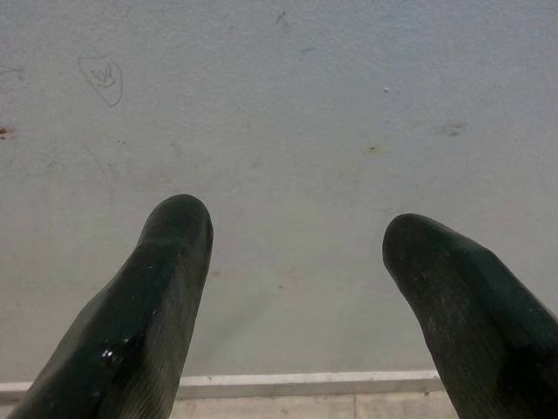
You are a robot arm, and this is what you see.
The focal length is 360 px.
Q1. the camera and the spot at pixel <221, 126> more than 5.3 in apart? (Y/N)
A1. Y.

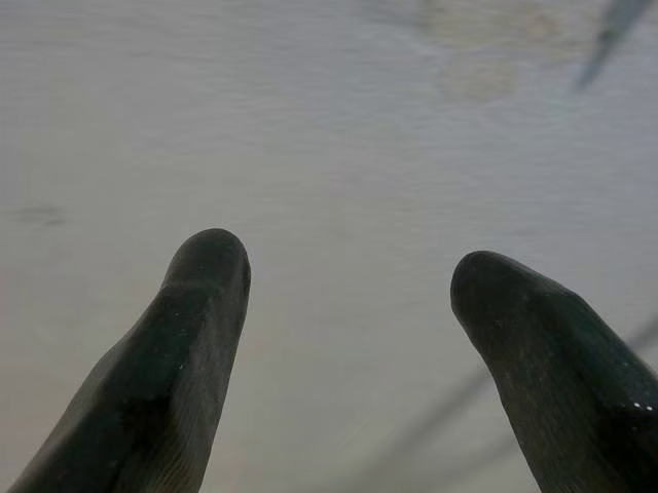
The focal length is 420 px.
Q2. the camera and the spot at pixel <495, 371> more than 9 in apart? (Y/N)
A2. N.

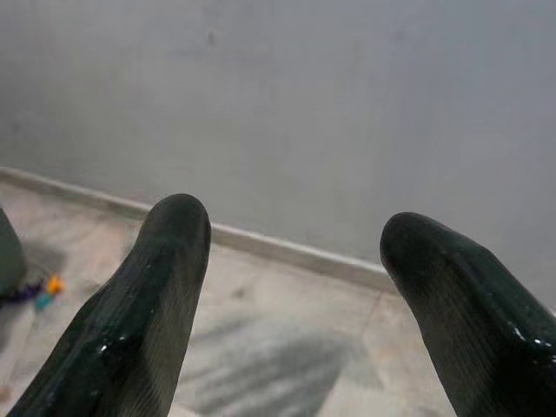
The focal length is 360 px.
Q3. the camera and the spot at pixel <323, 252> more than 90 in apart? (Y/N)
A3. N.

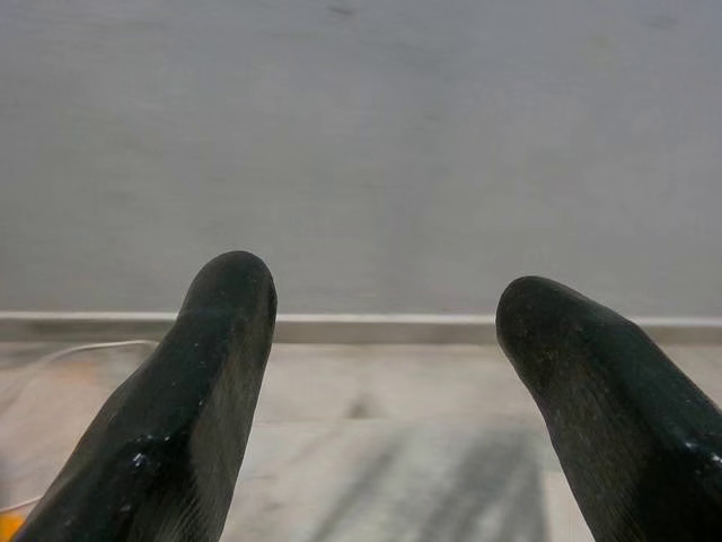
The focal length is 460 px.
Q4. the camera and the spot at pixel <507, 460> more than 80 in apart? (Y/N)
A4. N.

